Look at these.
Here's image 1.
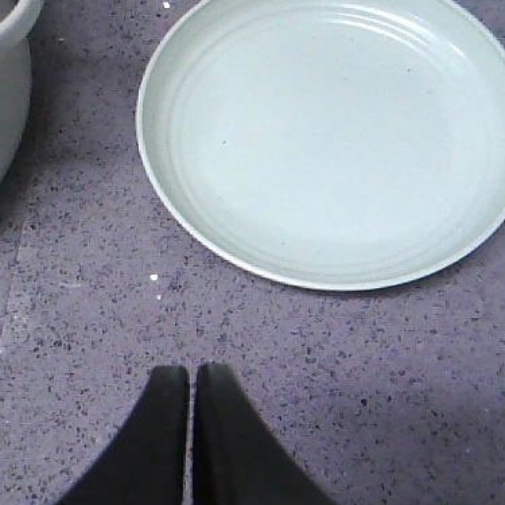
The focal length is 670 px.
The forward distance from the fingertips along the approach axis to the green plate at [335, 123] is 0.25 meters.
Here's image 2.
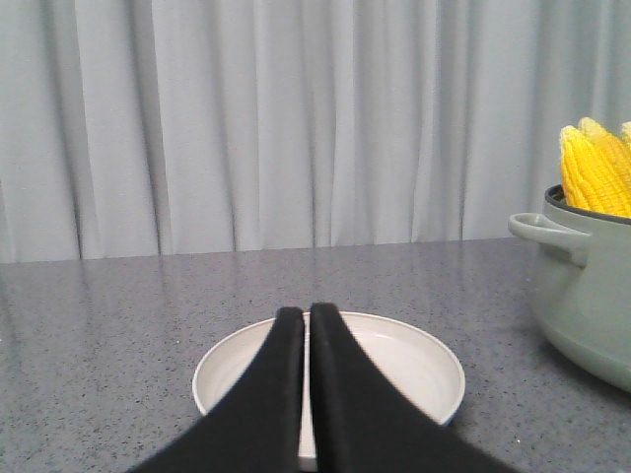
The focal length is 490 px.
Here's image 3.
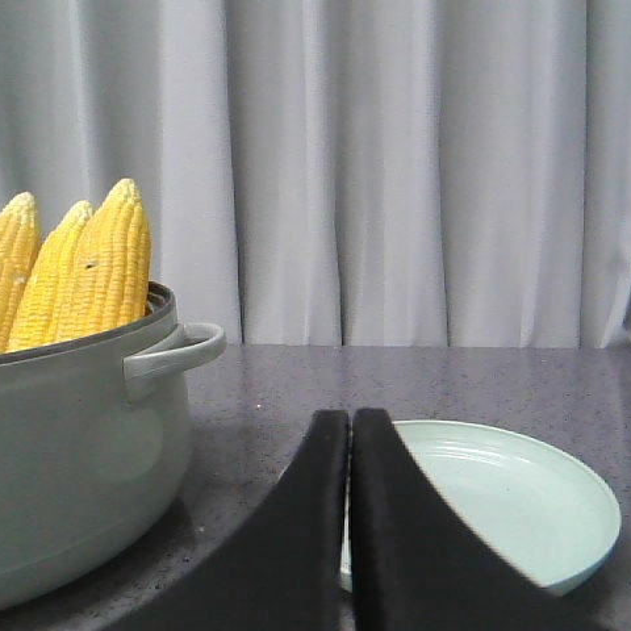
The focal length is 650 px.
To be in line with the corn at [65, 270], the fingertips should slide 0.18 meters to the left.
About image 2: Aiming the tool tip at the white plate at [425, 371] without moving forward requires 0.10 meters to the right and 0.18 meters down.
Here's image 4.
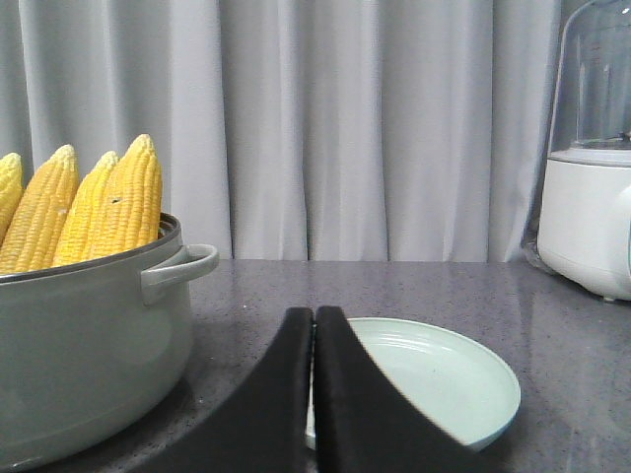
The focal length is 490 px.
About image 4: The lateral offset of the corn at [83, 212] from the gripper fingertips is 0.19 meters to the left.
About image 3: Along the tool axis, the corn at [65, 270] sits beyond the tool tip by 0.31 meters.
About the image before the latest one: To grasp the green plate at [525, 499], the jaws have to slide right.
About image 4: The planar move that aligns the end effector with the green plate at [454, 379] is 0.11 meters to the right and 0.19 meters down.
